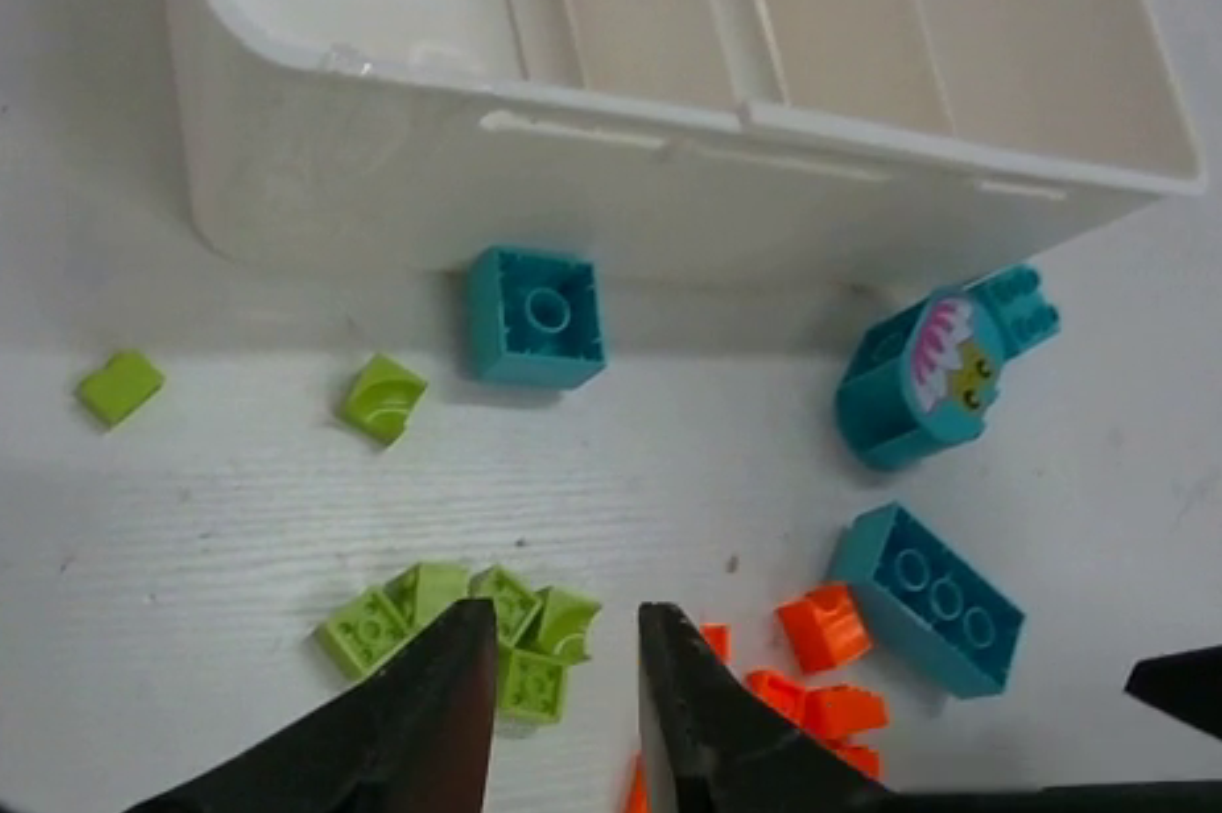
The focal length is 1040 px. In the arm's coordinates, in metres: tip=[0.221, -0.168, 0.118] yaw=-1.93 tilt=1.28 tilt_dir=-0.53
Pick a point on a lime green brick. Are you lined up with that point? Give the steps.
Lime green brick: at (558, 634)
Where the gripper would land, going straight down: (354, 727)
Error right in the image ≈ 0.047 m
Error up in the image ≈ 0.025 m
Image right, in the arm's axes = (cos(yaw), sin(yaw)) = (cos(-1.93), sin(-1.93)) = (-0.352, -0.936)
Image up, in the arm's axes = (-sin(yaw), cos(yaw)) = (0.936, -0.352)
Move = error right × image right + error up × image up = 0.047 × (-0.352, -0.936) + 0.025 × (0.936, -0.352) = (0.007, -0.053) m
Target = tip + move = (0.221, -0.168) + (0.007, -0.053) = (0.228, -0.221) m
Length of the move = √(0.007² + (-0.053)²) = 0.053 m
Lined up (within 0.02 m)? 0.053 ≥ 0.02, so no
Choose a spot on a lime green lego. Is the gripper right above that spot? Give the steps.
Lime green lego: at (114, 391)
Where the gripper would land, going straight down: (354, 727)
Error right in the image ≈ -0.063 m
Error up in the image ≈ 0.069 m
Image right, in the arm's axes = (cos(yaw), sin(yaw)) = (cos(-1.93), sin(-1.93)) = (-0.352, -0.936)
Image up, in the arm's axes = (-sin(yaw), cos(yaw)) = (0.936, -0.352)
Move = error right × image right + error up × image up = -0.063 × (-0.352, -0.936) + 0.069 × (0.936, -0.352) = (0.087, 0.035) m
Target = tip + move = (0.221, -0.168) + (0.087, 0.035) = (0.308, -0.133) m
Length of the move = √(0.087² + 0.035²) = 0.094 m
Lined up (within 0.02 m)? 0.094 ≥ 0.02, so no
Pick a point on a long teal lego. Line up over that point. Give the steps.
Long teal lego: at (927, 608)
Where the gripper would land, going straight down: (354, 727)
Error right in the image ≈ 0.171 m
Error up in the image ≈ 0.046 m
Image right, in the arm's axes = (cos(yaw), sin(yaw)) = (cos(-1.93), sin(-1.93)) = (-0.352, -0.936)
Image up, in the arm's axes = (-sin(yaw), cos(yaw)) = (0.936, -0.352)
Move = error right × image right + error up × image up = 0.171 × (-0.352, -0.936) + 0.046 × (0.936, -0.352) = (-0.017, -0.176) m
Target = tip + move = (0.221, -0.168) + (-0.017, -0.176) = (0.204, -0.344) m
Length of the move = √((-0.017)² + (-0.176)²) = 0.177 m
Lined up before the move (within 0.02 m)? 0.177 ≥ 0.02, so no
